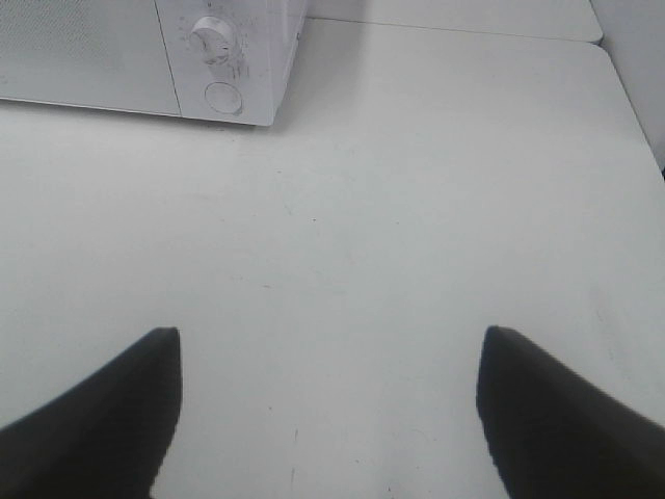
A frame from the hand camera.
Checking pixel column 87, row 54 against pixel column 356, row 104, the one with less depth is pixel column 87, row 54.
